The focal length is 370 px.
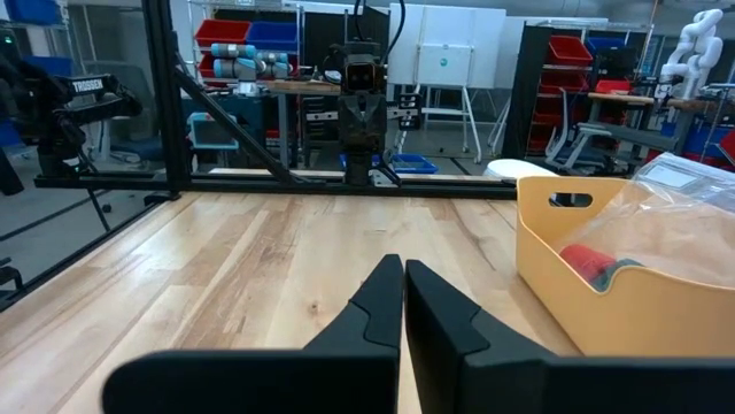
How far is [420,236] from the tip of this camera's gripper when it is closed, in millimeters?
474

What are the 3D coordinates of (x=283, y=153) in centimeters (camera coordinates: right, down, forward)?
(-59.4, -38.8, 256.0)

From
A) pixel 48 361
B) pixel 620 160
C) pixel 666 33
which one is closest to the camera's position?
pixel 48 361

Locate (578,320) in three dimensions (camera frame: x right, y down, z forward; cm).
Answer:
(19.1, 10.1, 33.8)

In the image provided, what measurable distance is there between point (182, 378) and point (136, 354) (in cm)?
35.9

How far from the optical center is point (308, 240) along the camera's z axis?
0.546m

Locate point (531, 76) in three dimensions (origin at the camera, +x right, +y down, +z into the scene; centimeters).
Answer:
(175.7, -144.7, 401.0)

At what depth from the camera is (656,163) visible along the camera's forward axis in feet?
1.523

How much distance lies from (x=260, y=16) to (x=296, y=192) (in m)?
3.787

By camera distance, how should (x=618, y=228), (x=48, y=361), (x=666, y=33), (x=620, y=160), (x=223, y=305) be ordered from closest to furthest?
1. (x=48, y=361)
2. (x=223, y=305)
3. (x=618, y=228)
4. (x=620, y=160)
5. (x=666, y=33)

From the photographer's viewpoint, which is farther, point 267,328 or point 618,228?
point 618,228

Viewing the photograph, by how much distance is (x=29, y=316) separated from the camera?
0.363 m

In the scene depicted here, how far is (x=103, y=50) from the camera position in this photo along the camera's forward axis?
374.2 centimetres

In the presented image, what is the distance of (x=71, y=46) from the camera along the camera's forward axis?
3.567m

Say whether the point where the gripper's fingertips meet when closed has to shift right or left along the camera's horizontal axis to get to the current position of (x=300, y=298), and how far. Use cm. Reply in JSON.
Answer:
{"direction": "left", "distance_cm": 8.7}

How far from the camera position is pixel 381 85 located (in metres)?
0.596

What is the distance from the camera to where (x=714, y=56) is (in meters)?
2.470

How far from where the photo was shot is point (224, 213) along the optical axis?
635mm

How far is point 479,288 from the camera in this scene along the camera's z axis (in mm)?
444

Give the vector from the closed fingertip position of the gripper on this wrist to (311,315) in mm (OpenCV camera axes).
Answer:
(-70, 91, 275)

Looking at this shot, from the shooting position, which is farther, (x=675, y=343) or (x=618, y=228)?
(x=618, y=228)

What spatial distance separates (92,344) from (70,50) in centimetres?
451.0

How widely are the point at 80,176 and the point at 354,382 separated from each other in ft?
3.006

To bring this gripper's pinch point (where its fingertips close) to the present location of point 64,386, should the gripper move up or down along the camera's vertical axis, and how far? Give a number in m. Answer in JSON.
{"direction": "down", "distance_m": 0.119}

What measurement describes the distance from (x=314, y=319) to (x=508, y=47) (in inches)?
195.44

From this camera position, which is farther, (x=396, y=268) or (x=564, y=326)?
(x=564, y=326)

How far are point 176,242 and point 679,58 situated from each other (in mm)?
3414
